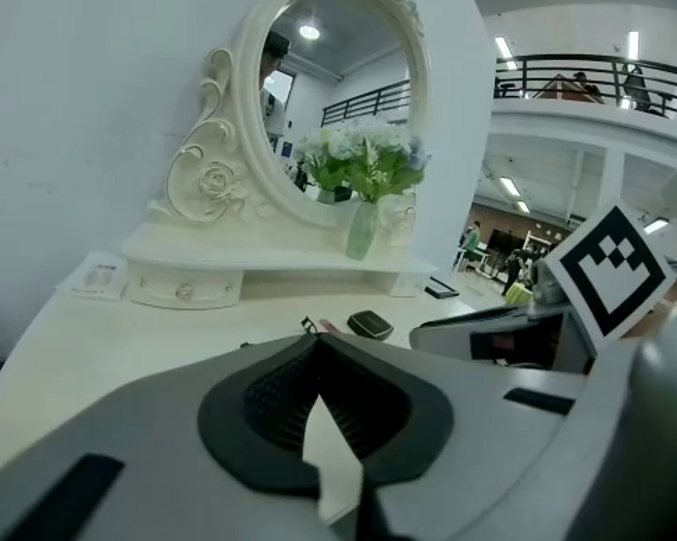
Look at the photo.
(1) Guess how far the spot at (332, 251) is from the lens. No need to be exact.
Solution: 49 cm, roughly.
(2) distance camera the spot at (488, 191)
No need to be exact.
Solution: Roughly 414 cm.
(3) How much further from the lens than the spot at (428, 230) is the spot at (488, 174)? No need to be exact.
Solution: Around 293 cm, I think.
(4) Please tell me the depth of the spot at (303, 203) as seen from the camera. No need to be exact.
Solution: The depth is 42 cm.
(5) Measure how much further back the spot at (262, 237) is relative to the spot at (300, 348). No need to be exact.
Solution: 31 cm, approximately.
